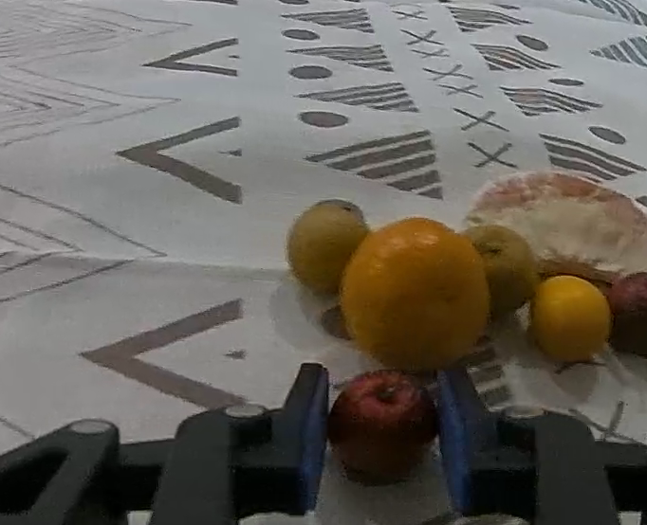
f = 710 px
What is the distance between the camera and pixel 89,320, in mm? About 188 mm.
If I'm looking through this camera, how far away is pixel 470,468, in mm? About 100 mm.
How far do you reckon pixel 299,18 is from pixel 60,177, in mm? About 175 mm.
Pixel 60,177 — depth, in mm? About 230 mm.
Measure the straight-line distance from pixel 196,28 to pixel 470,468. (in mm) About 286 mm.
